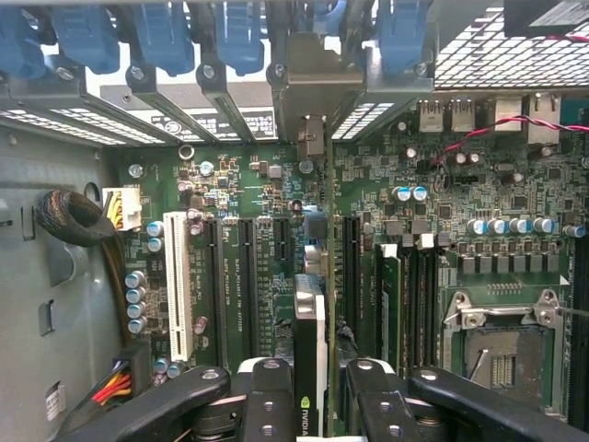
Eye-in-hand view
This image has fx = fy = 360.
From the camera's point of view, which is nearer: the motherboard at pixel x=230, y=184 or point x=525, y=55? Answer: Point x=525, y=55
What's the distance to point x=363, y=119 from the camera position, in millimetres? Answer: 146 millimetres
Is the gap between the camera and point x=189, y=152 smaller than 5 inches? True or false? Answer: False
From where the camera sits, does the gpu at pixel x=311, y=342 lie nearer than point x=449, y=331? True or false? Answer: True
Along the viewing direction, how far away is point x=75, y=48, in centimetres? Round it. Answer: 9 centimetres
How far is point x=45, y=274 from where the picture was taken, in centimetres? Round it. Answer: 16 centimetres
